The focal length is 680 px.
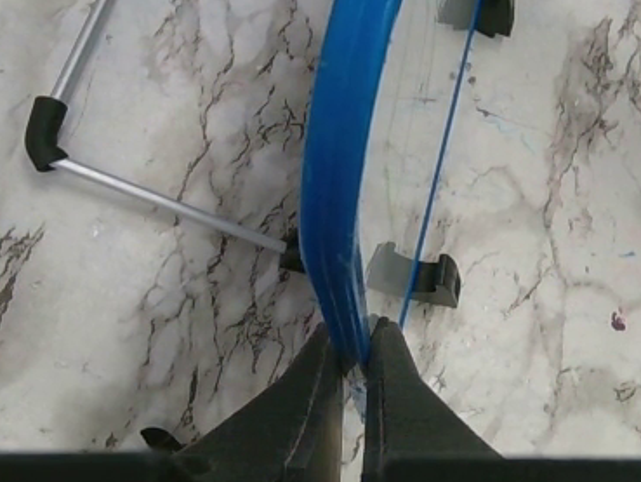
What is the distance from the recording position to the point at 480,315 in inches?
11.60

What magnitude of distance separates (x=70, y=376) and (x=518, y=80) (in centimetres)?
24.1

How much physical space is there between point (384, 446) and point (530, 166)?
0.27m

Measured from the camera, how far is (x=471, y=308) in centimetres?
29.4

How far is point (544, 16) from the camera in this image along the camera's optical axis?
0.35m

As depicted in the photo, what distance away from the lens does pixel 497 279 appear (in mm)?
302

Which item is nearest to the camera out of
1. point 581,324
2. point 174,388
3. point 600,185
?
point 174,388

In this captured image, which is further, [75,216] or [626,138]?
[626,138]

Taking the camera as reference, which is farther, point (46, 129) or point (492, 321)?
point (492, 321)

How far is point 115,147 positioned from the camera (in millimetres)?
264

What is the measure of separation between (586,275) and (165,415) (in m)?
0.20

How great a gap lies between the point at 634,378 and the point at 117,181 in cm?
24.8

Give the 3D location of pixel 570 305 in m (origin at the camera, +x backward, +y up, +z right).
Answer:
(-0.311, -0.030, 0.118)

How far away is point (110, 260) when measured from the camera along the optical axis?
0.832 feet

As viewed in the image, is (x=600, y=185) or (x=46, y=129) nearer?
(x=46, y=129)

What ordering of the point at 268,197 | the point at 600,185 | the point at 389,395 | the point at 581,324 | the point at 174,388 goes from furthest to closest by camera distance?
the point at 600,185 → the point at 581,324 → the point at 268,197 → the point at 174,388 → the point at 389,395

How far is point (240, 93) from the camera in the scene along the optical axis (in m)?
0.28

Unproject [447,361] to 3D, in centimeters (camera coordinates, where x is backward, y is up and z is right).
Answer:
(-28.5, -5.1, 5.4)

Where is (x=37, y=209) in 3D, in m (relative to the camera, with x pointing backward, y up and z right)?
(-0.251, 0.011, -0.099)

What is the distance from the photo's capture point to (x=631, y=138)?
34.8 cm

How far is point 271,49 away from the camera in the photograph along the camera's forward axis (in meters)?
0.29

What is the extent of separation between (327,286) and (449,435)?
0.099ft

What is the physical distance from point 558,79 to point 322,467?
1.000 feet
